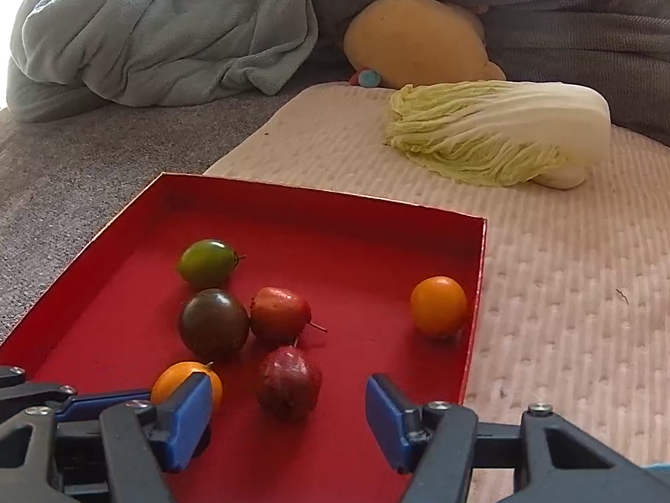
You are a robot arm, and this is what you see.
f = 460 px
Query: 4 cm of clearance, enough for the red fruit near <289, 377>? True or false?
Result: True.
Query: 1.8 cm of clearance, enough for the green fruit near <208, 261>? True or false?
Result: False.
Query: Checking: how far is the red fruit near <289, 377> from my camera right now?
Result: 20.4 cm.
